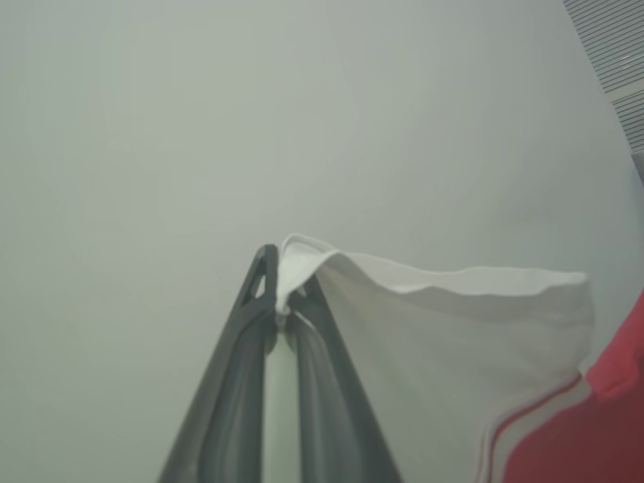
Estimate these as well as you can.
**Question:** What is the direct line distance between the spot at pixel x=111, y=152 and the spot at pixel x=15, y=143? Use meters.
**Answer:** 0.129 meters

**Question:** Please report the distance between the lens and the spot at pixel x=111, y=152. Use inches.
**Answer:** 17.8 inches

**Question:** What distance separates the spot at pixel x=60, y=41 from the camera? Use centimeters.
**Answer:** 44.0 centimeters

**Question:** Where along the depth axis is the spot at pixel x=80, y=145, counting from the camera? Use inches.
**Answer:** 17.3 inches

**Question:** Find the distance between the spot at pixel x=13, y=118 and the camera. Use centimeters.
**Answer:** 41.5 centimeters

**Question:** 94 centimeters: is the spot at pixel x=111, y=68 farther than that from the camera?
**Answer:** No

